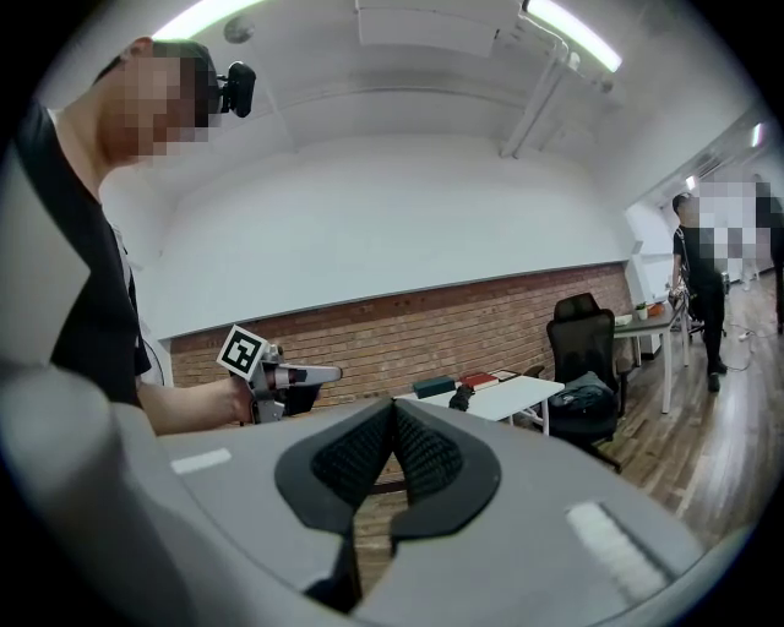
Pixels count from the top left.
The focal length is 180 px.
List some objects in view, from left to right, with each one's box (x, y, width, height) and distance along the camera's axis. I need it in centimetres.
1. white desk: [397, 376, 168, 59], 73.3 cm
2. dark green box: [412, 376, 44, 23], 105.5 cm

